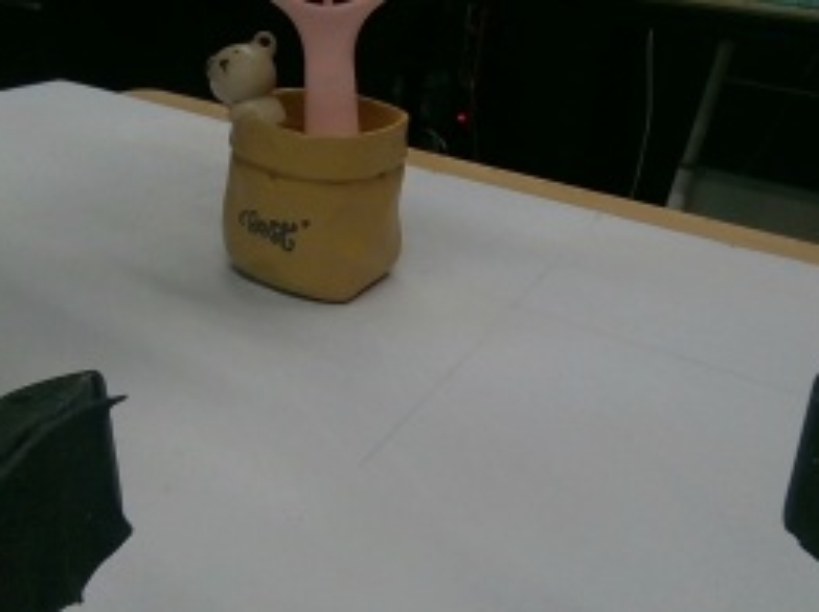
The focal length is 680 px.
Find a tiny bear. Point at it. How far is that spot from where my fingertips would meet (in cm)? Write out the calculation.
Where the fingertips would meet: at (448, 416), depth ~ 11.2 cm
Tiny bear: at (240, 67), depth ~ 27.2 cm
Ahead = object depth - fingertip depth = 27.2 - 11.2 = 16.0 cm
Right of the fingertips ~ -7.0 cm
Down from the fingertips ~ -13.0 cm
Distance = sqrt(ahead**2 + right**2 + down**2) = sqrt(16.0**2 + (-7.0)**2 + (-13.0)**2) = 21.8 cm
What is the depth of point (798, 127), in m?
1.42
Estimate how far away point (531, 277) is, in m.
0.35
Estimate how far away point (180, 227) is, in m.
0.37
